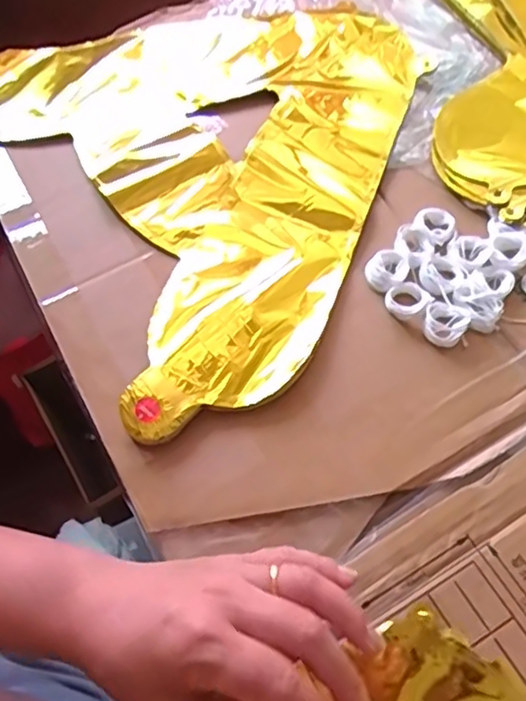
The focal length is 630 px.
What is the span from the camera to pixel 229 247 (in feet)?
1.448

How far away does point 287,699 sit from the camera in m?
0.259

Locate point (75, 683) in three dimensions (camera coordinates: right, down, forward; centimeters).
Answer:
(-13.2, 23.5, 44.0)

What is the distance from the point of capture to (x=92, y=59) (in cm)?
56.0

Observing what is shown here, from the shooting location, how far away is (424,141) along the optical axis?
0.488 m

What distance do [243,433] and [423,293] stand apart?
0.488ft

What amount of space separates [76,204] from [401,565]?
341mm

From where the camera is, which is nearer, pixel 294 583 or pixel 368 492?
pixel 294 583

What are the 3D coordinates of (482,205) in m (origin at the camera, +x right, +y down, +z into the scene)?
(0.157, -0.103, 0.449)

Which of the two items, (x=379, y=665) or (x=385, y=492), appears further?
(x=385, y=492)

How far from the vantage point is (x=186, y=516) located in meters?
0.356

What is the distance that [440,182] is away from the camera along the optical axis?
0.464 meters

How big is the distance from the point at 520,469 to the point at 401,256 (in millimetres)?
157

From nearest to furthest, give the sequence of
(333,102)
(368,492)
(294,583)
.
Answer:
(294,583) < (368,492) < (333,102)

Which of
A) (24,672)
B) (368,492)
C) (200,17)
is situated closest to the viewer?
(368,492)

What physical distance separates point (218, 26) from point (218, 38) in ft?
0.082

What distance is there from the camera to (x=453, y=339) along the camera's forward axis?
15.51 inches

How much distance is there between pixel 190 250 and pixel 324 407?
0.150 meters

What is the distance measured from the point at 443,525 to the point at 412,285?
153 mm

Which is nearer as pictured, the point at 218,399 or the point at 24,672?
the point at 218,399

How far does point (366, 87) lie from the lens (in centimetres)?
51.3

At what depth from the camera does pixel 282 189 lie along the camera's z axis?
0.463 m

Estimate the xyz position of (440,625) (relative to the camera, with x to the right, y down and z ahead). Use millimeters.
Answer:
(89, 139, 315)
